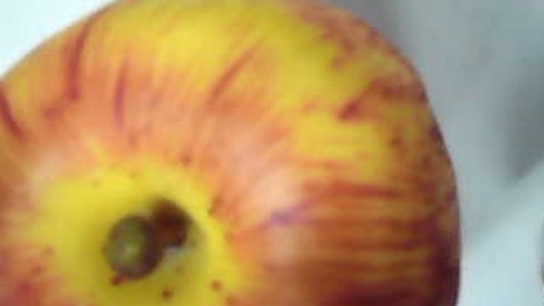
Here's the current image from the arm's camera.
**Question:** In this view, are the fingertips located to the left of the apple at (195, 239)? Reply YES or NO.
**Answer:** NO

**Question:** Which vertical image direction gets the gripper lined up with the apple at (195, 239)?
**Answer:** up

